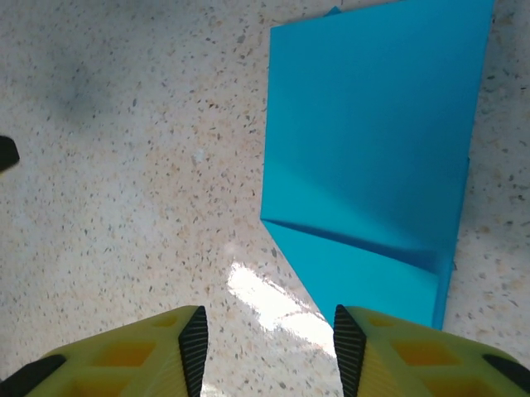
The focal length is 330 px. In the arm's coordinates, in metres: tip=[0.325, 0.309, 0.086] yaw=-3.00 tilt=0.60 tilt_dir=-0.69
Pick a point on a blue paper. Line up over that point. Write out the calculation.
Blue paper: at (374, 86)
Where the gripper would land: (333, 268)
Gap right in the image ≈ 0.020 m
Gap up in the image ≈ 0.084 m
Image right, in the arm's axes = (cos(yaw), sin(yaw)) = (cos(-3.00), sin(-3.00)) = (-0.990, -0.141)
Image up, in the arm's axes = (-sin(yaw), cos(yaw)) = (0.141, -0.990)
Move = gap right · image right + gap up · image up = 0.020 · (-0.990, -0.141) + 0.084 · (0.141, -0.990) = (-0.008, -0.086) m
New position = tip + move = (0.325, 0.309) + (-0.008, -0.086) = (0.317, 0.223) m
Length of the move = √((-0.008)² + (-0.086)²) = 0.086 m
Lined up already (within 0.02 m)? 0.086 ≥ 0.02, so no
